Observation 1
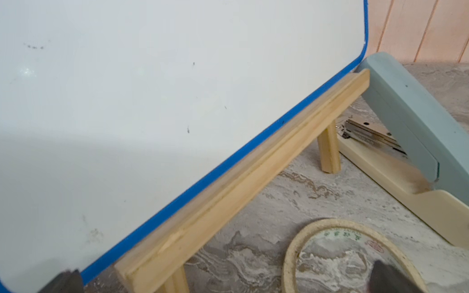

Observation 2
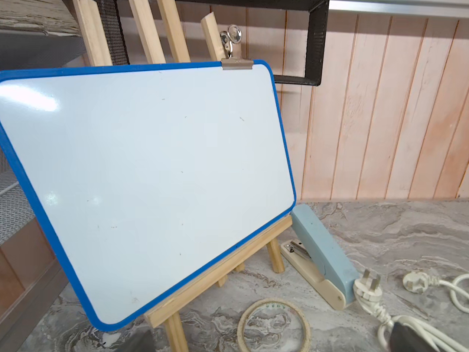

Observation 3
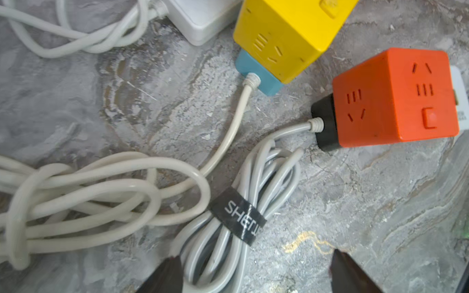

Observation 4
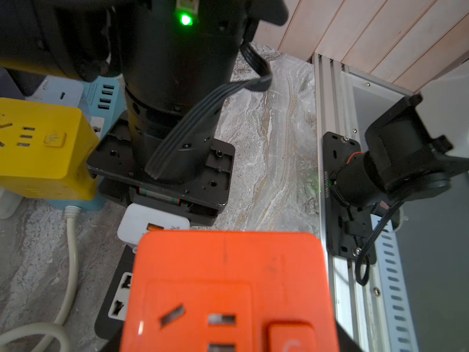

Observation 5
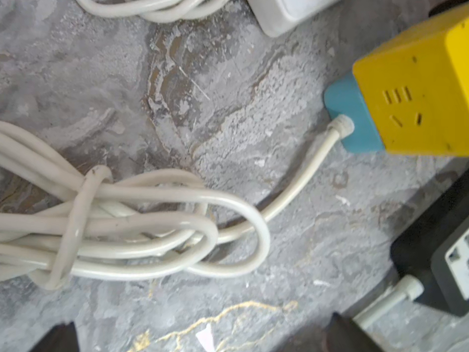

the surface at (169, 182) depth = 7 in
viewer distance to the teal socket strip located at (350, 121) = 9 in
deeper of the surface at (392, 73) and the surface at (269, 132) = the surface at (269, 132)
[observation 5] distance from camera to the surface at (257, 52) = 8 in
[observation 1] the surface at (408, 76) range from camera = 10 in
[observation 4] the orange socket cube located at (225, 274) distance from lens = 2 in
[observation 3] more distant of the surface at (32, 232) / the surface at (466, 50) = the surface at (466, 50)
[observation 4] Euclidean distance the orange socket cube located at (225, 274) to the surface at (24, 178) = 7 in
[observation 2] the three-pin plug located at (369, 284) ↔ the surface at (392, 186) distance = 15 in
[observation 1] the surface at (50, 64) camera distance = 4 in
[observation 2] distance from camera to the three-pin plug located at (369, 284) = 11 in
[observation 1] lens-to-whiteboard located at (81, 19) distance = 4 in
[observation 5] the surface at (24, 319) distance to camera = 6 in
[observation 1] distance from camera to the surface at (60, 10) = 4 in
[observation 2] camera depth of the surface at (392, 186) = 23 in
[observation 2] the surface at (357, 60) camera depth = 19 in
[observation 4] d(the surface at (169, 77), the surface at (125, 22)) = 1 in
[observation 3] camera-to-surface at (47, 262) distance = 7 in
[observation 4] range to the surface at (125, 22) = 3 in
